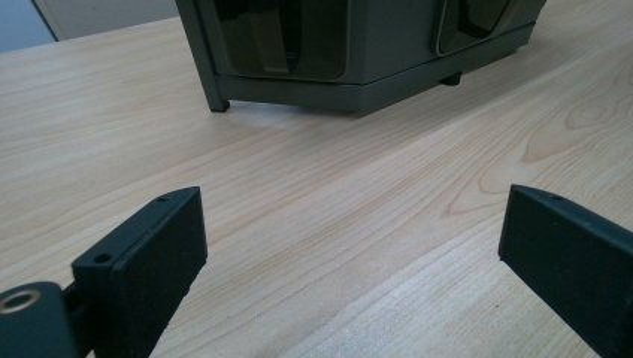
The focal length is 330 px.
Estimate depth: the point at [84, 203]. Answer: I'd estimate 7.2in.
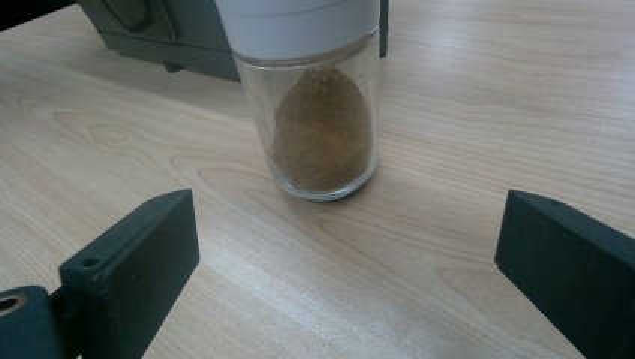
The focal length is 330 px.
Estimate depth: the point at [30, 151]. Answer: I'd estimate 9.3in.
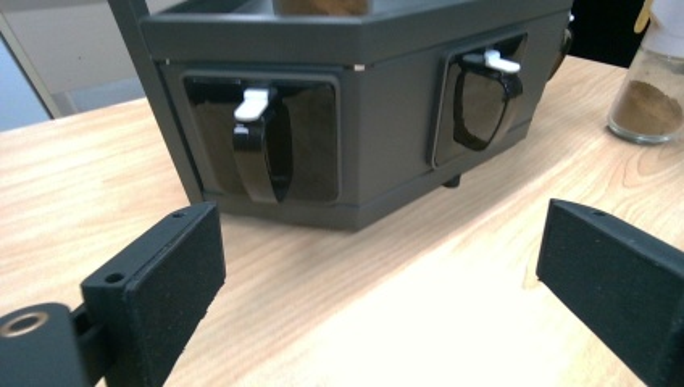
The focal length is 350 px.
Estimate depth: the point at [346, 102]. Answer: I'd estimate 6.9in.
